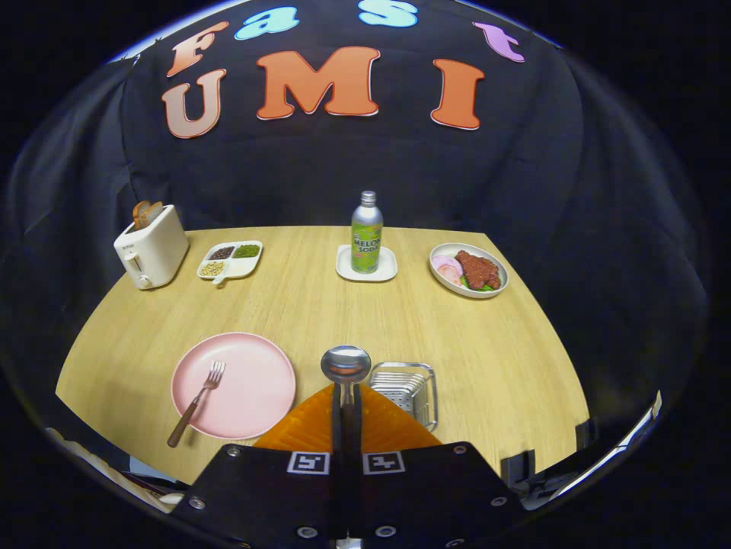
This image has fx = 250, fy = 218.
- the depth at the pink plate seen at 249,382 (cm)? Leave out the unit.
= 30.9
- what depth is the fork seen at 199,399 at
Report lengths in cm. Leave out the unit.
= 24.8
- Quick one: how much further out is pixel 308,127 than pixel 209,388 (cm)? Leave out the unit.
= 30.6
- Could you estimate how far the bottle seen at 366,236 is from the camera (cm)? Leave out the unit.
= 48.5
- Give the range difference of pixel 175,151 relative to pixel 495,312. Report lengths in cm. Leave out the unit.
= 13.0
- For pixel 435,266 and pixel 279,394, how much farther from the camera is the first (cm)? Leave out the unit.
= 25.3
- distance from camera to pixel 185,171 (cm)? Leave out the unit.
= 65.6
